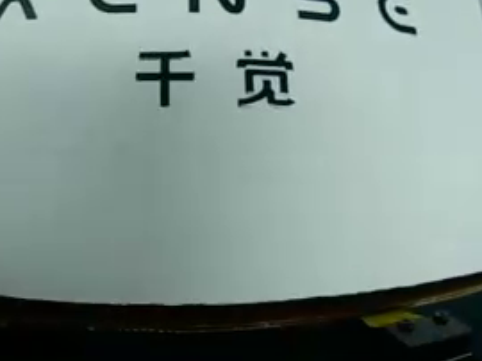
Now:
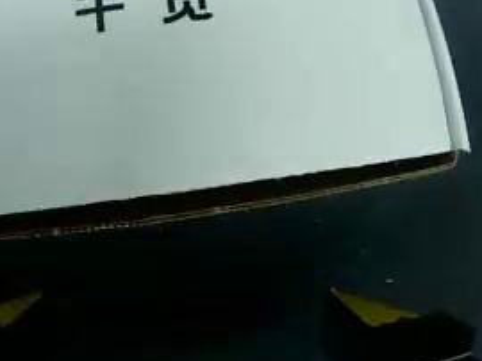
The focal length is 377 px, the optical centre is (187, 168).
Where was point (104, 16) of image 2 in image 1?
moved
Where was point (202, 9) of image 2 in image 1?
moved
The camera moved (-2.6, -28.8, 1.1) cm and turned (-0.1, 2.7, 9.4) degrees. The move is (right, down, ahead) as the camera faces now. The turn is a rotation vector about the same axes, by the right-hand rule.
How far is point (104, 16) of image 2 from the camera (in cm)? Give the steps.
In image 1: it moved, so can't triangulate
Depth by eye ≈ 9.5 cm
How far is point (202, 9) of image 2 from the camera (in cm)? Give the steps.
In image 1: it moved, so can't triangulate
Depth by eye ≈ 9.7 cm
